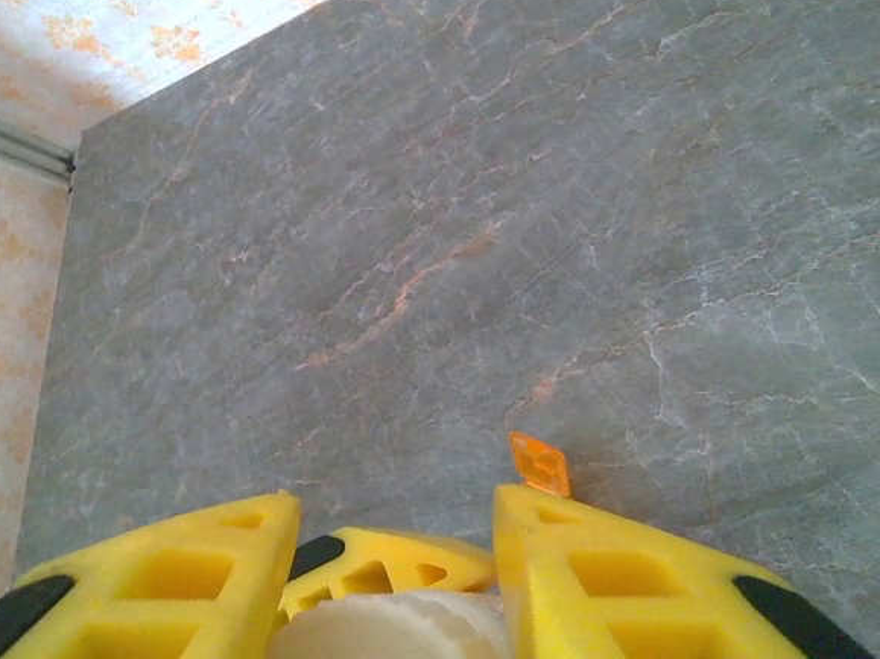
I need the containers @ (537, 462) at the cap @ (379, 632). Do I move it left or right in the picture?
left
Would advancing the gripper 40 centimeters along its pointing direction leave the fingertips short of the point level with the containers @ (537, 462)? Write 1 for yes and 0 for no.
0
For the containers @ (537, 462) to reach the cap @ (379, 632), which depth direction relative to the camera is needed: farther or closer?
closer
